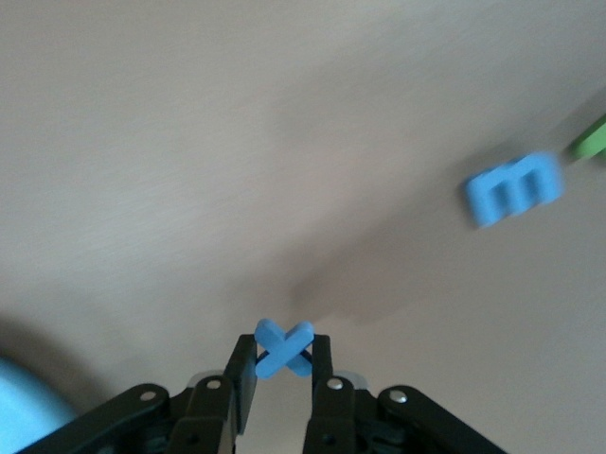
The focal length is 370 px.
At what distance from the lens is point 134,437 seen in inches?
3.98

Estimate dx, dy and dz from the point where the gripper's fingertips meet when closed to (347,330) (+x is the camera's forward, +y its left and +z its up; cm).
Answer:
(2.5, -3.2, 1.1)

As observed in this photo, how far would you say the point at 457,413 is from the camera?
0.199 m

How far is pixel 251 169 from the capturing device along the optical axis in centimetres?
17.2

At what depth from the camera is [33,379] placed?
0.625 ft

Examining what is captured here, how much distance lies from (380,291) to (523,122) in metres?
0.102

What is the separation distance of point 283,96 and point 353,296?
0.333ft

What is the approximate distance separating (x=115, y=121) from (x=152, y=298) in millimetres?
88

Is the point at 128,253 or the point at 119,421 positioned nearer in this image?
the point at 119,421

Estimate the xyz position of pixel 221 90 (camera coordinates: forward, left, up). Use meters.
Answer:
(0.165, 0.038, 0.063)

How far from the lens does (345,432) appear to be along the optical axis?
8.9 cm

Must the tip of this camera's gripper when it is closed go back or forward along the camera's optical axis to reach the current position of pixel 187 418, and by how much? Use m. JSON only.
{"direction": "back", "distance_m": 0.069}

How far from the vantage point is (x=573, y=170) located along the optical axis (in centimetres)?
16.9

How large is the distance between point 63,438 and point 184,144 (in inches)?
4.78

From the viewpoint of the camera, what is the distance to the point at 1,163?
17.4 cm

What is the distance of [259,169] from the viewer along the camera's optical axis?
0.565 ft

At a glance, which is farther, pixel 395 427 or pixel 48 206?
pixel 48 206

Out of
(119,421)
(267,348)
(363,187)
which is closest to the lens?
(119,421)

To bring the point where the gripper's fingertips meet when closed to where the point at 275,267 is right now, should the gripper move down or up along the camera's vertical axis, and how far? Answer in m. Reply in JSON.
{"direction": "up", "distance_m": 0.044}

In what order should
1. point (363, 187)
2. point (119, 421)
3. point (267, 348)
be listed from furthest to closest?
1. point (363, 187)
2. point (267, 348)
3. point (119, 421)

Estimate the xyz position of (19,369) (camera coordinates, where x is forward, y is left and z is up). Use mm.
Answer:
(192, 151, -73)

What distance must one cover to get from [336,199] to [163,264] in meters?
0.092

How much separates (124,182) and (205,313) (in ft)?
0.250

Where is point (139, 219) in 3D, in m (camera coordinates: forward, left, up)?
(0.179, 0.081, 0.005)

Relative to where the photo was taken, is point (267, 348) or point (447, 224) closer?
point (267, 348)

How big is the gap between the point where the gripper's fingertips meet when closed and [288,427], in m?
0.061

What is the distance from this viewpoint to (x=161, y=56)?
162 mm
